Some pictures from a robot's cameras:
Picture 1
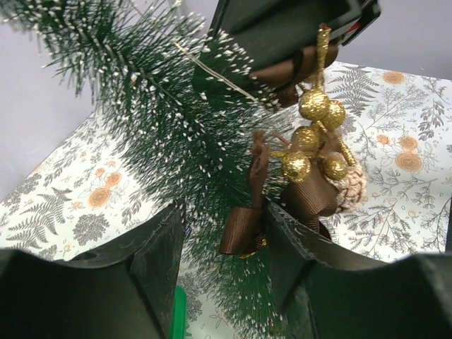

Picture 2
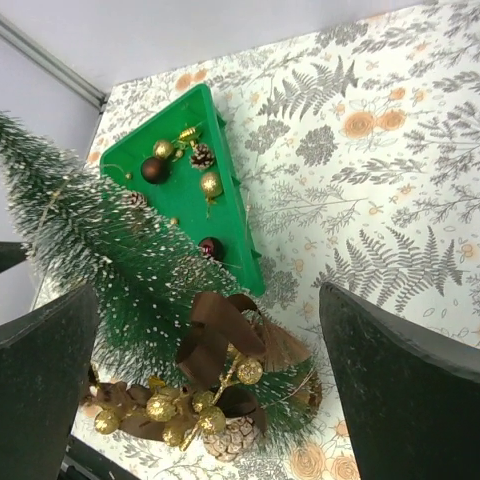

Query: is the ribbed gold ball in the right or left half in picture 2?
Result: left
